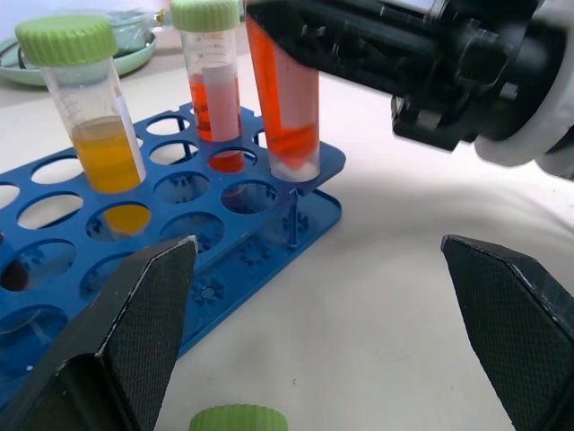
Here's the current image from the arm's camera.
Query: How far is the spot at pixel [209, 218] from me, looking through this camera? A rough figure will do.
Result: 18 cm
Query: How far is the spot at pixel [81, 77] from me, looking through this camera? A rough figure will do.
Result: 14 cm
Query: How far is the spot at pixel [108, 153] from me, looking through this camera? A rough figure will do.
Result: 17 cm
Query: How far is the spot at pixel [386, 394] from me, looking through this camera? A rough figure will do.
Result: 14 cm
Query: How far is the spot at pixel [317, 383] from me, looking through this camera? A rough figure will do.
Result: 15 cm
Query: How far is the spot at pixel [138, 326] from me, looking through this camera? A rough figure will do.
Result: 7 cm
